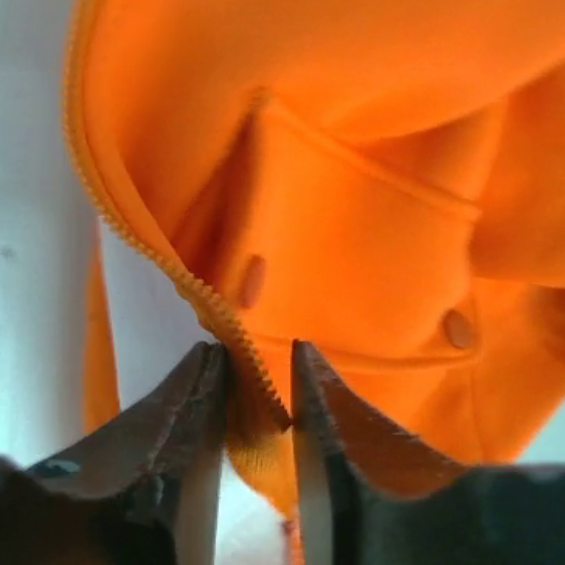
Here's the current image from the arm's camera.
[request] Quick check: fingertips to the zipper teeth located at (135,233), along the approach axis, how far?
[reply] 0.8 inches
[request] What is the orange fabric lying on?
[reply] It is lying on a pale, whitish-grey surface.
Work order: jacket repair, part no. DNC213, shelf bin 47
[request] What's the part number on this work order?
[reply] The part number is DNC213.
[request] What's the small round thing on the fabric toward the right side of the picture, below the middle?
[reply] It looks like a button or snap, in an orange-brown colour.
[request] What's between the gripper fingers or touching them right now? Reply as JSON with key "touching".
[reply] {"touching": "zippered edge of an orange garment"}
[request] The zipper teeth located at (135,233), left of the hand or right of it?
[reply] left
